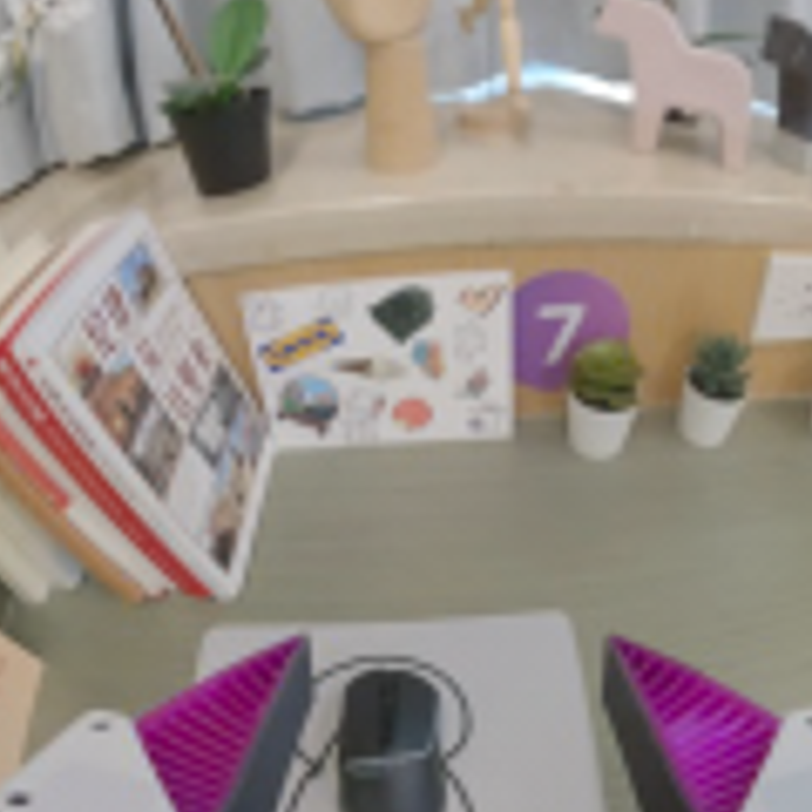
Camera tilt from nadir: 49 deg
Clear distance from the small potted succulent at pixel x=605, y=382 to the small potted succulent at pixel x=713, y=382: 45 mm
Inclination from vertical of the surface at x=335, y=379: 8 deg
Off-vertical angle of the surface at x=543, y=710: 89 deg
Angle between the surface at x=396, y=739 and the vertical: 72 deg
